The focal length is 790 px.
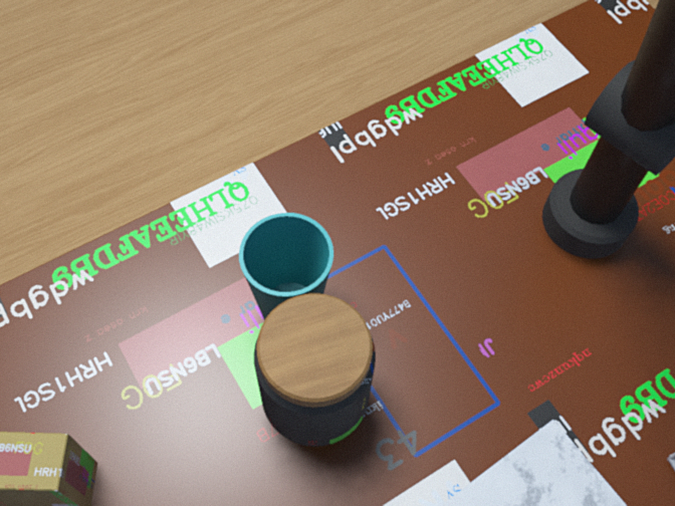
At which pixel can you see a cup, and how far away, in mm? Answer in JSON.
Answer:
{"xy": [285, 259], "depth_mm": 649}

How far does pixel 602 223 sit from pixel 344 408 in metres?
0.289

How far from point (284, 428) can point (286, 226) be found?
152 mm

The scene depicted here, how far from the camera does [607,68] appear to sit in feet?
2.638

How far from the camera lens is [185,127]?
5.164 ft

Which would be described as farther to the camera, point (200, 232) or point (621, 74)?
point (200, 232)

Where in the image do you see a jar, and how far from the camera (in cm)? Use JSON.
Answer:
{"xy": [314, 368], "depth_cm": 53.2}

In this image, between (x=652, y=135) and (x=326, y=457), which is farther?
(x=326, y=457)

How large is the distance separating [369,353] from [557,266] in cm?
24.0

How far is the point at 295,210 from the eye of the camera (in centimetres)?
71.7

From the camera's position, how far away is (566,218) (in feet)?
2.227

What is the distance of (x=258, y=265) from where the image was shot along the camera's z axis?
630 millimetres

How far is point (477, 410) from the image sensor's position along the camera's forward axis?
634mm

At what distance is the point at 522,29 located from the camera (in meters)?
1.716

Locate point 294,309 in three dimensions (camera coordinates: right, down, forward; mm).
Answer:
(-30, 40, 552)

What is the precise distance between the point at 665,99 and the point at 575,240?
0.186 meters

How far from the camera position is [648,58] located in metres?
0.494

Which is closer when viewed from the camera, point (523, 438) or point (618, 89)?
point (618, 89)

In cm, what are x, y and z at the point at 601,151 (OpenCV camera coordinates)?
(20.3, -7.9, 61.3)
